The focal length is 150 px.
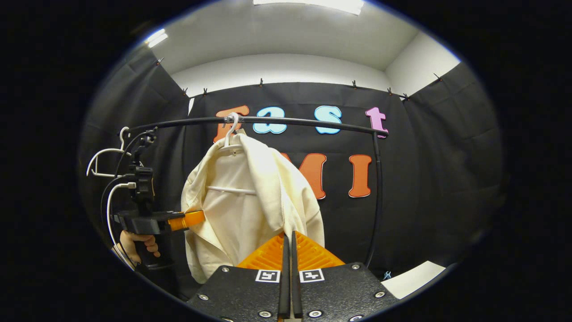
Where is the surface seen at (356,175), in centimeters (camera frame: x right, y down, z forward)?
(47.8, 8.6, 89.6)

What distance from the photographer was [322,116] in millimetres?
1009

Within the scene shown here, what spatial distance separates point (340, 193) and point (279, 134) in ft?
2.102

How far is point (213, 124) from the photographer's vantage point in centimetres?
107.4

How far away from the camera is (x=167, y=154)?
778mm

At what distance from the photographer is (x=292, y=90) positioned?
1.092m

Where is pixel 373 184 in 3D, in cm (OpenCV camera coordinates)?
(61.1, 16.1, 87.2)

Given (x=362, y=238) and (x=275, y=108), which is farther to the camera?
(x=275, y=108)

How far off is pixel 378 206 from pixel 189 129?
53.35 inches

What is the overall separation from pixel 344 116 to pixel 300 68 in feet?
2.761

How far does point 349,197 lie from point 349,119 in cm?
65.7

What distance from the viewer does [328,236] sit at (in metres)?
0.814

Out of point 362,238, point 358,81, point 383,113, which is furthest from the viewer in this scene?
point 358,81

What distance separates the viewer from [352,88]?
1043mm

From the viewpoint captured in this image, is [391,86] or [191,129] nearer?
[191,129]

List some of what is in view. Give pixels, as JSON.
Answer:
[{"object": "empty white hanger", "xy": [105, 156]}]

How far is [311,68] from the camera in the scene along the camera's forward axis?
3.964 ft

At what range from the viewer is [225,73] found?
4.085 ft
